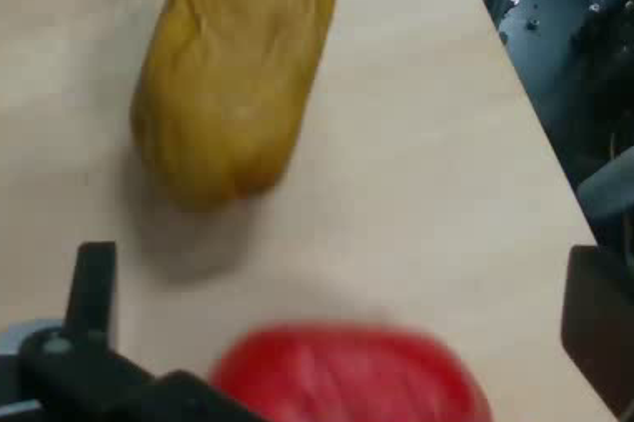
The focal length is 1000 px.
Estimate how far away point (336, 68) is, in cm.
32.9
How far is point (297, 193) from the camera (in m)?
0.319
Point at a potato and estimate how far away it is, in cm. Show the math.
Location: (237, 47)
Edges: (154, 36), (311, 81)
Size in pixels = √((311 - 154)² + (81 - 36)²) = 163 px
True size ≈ 4.5 cm
Depth = focal length × true size / size in pixels = 1000 × 4.5 / 163 = 27.6 cm
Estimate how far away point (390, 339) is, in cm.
27.6
